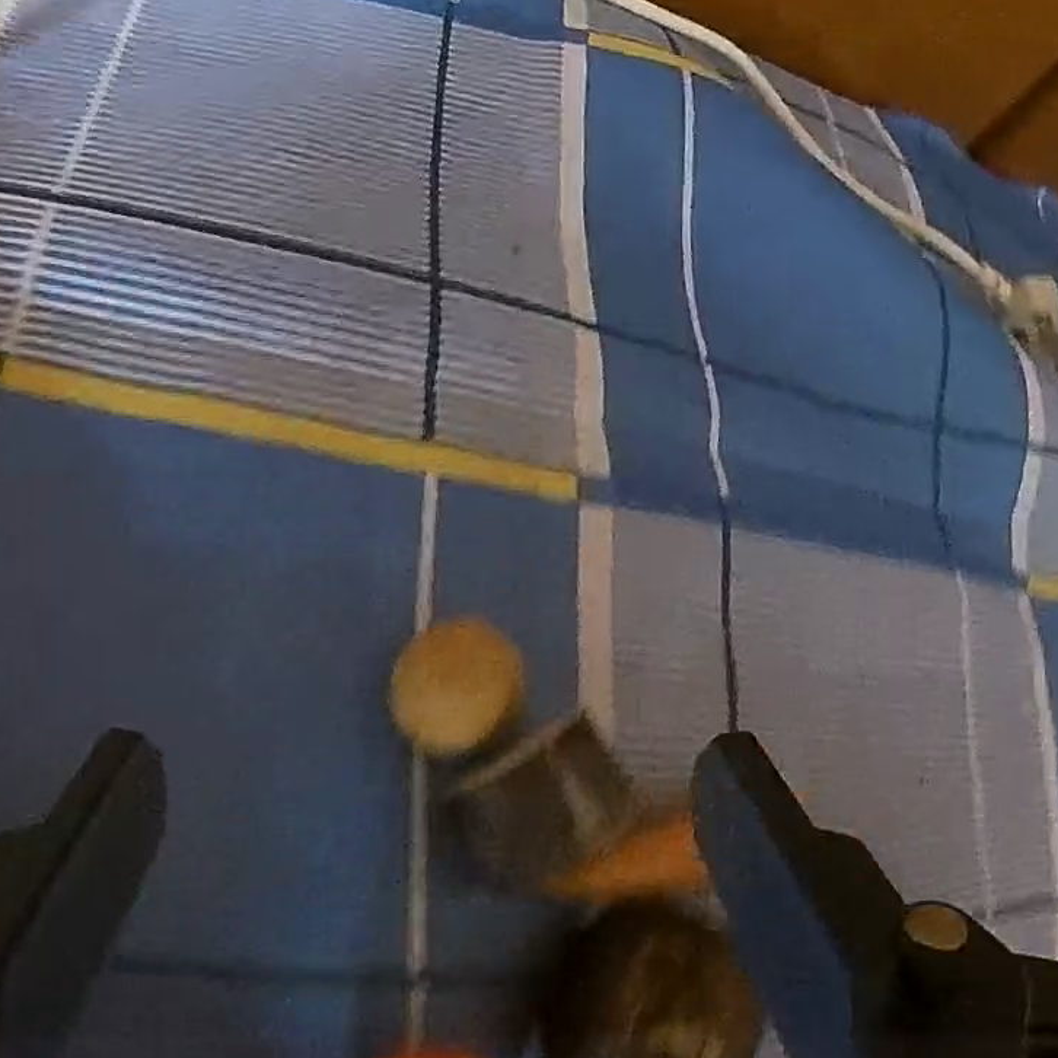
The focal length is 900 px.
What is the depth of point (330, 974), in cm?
14.5
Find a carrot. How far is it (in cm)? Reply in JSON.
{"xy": [625, 863], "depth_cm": 15.9}
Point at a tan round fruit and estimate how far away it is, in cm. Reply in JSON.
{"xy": [459, 682], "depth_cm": 15.5}
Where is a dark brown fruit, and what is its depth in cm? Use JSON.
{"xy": [647, 1017], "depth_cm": 13.7}
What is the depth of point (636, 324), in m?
0.229
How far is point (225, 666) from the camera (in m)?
0.160
